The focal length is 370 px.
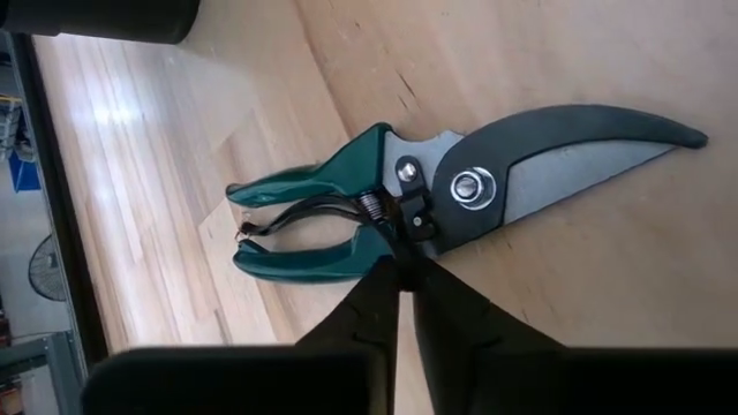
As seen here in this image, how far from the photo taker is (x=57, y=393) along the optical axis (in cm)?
206.1

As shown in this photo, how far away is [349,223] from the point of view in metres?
0.145

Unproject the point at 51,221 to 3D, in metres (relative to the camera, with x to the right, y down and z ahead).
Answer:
(-0.351, 0.012, 0.404)

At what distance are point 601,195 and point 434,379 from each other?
2.39 inches

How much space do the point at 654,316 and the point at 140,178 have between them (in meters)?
0.317

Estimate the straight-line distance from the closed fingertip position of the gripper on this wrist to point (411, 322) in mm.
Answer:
32

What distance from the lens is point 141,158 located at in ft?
0.913

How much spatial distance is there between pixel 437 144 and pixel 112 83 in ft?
1.030

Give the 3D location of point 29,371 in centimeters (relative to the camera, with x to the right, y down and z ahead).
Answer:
(-197.6, 92.8, 213.4)

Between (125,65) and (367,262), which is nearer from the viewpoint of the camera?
(367,262)

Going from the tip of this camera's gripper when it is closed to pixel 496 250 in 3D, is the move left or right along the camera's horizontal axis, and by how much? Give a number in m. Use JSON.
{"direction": "right", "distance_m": 0.027}

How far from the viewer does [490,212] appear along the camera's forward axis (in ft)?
0.337

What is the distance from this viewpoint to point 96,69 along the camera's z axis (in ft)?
1.069

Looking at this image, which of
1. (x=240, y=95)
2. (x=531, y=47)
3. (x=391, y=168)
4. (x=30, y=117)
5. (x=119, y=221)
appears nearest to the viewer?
(x=531, y=47)

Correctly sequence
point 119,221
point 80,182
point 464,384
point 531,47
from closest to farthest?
point 464,384
point 531,47
point 119,221
point 80,182

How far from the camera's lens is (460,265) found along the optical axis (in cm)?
11.7

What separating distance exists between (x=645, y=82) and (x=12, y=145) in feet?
11.549

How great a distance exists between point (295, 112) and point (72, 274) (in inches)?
14.66

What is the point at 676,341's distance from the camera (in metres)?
0.085

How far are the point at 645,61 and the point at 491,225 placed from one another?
0.170 ft

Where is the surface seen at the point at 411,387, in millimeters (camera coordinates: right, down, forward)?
(14, 64, 134)

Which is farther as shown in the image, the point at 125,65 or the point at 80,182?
the point at 80,182

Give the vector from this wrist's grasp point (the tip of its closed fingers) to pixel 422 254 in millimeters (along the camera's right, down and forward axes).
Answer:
(5, -6, 6)

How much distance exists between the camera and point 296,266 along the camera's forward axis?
0.149 metres

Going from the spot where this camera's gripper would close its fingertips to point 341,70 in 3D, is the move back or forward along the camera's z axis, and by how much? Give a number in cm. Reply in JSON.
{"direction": "forward", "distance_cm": 3.4}

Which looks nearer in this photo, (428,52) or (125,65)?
(428,52)

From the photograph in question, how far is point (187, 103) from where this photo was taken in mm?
225
